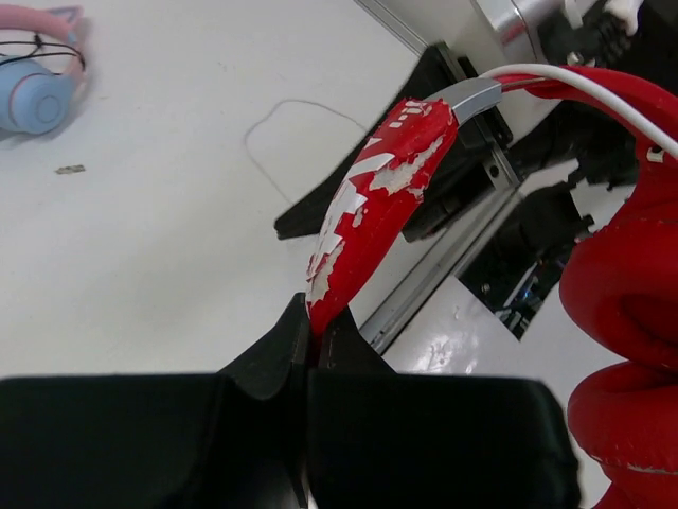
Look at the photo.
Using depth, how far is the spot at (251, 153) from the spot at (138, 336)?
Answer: They're about 0.275 meters apart.
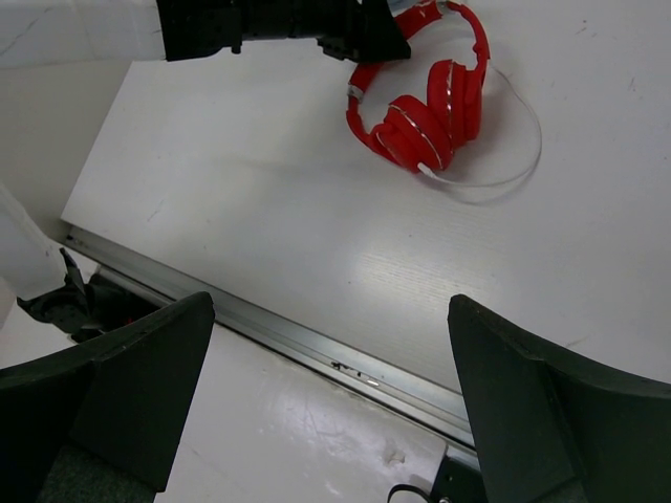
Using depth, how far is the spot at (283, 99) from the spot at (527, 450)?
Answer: They're about 0.589 meters apart.
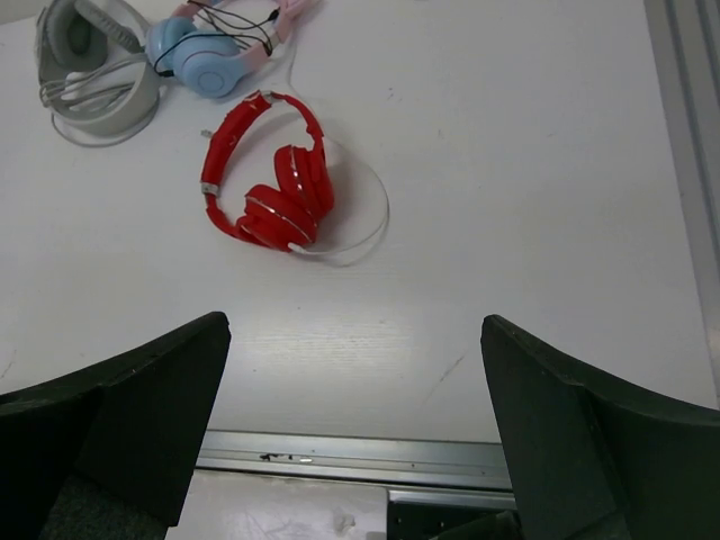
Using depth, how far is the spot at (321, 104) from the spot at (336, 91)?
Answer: They're about 0.026 meters apart.
